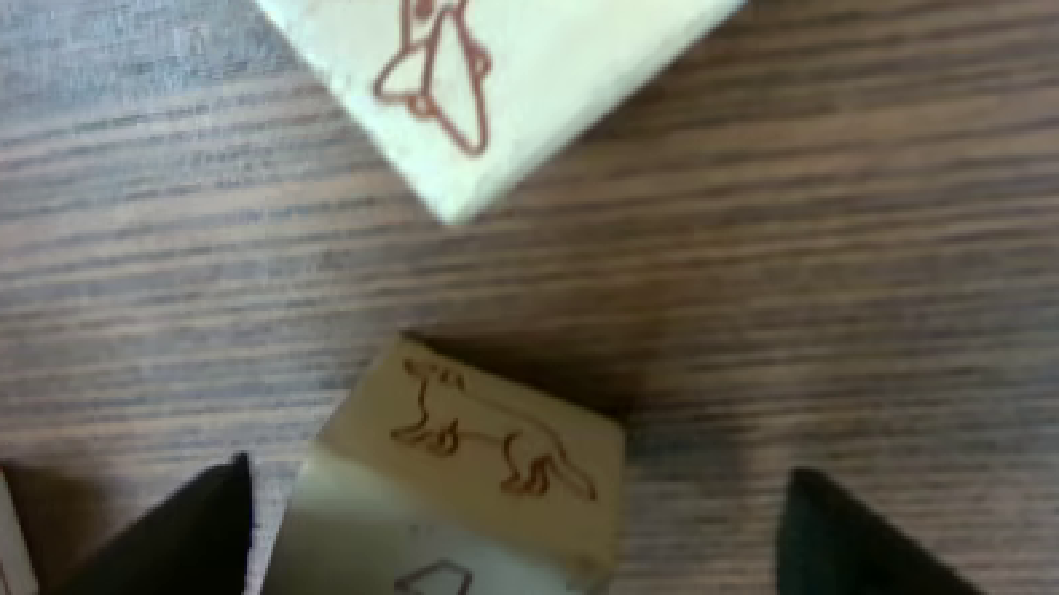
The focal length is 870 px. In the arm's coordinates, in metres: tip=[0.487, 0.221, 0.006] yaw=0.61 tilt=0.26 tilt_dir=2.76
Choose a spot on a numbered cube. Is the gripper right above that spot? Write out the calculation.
Numbered cube: at (443, 566)
Spot straight below the gripper: (513, 509)
Offset right in the picture ≈ -0.004 m
Offset up in the picture ≈ 0.005 m (measured parallel to the ground, though from here the point appears below the landing spot)
Picture right, in the arm's axes = (cos(yaw), sin(yaw)) = (cos(0.61), sin(0.61)) = (0.820, 0.573)
Picture up, in the arm's axes = (-sin(yaw), cos(yaw)) = (-0.573, 0.820)
Move = offset right × picture right + offset up × picture up = -0.004 × (0.820, 0.573) + 0.005 × (-0.573, 0.820) = (-0.006, 0.002) m
Target = tip + move = (0.487, 0.221) + (-0.006, 0.002) = (0.481, 0.223) m
Distance to move = √((-0.006)² + 0.002²) = 0.006 m
Lined up (within 0.02 m)? 0.006 < 0.02, so yes
